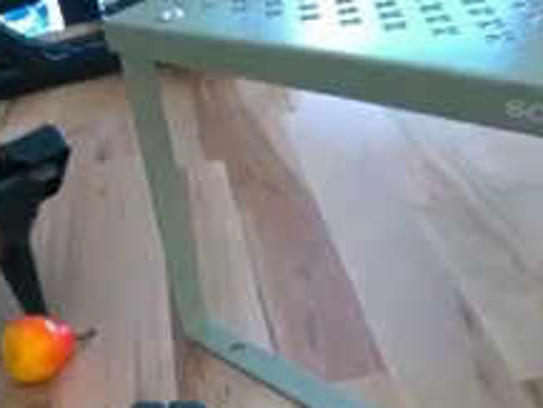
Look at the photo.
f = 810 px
- Out of point <116, 78> and point <208, 246>, which is closer in?
- point <208, 246>
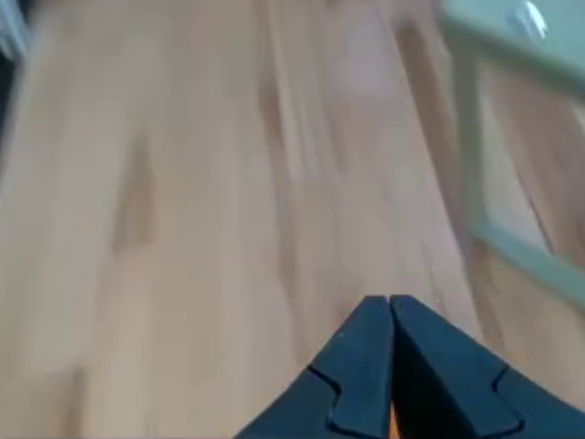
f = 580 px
- Out of point <172, 215> and point <346, 279>, which is closer in?
- point <346, 279>
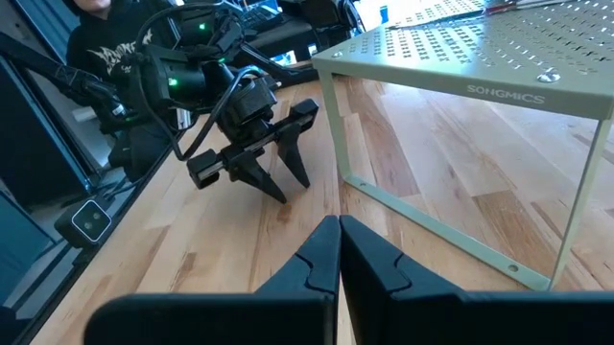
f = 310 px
- Out of point <80, 159> and point <388, 134>, which is closer in?
- point <388, 134>
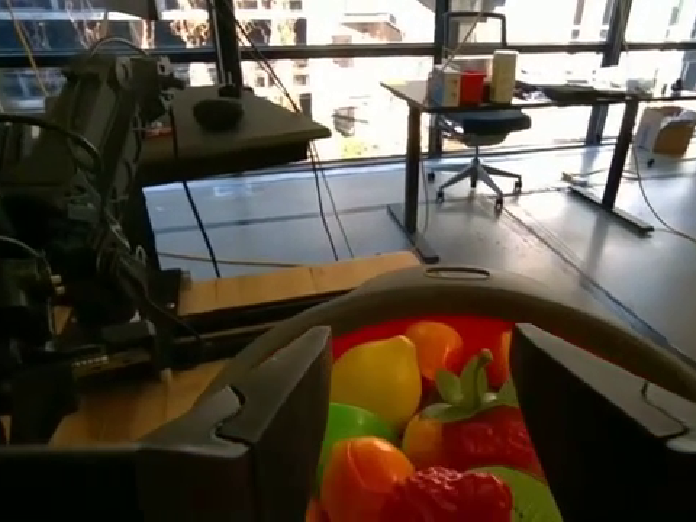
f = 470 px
- Out of point <353, 499> and point <431, 471>, which is closer in?
- point <431, 471>
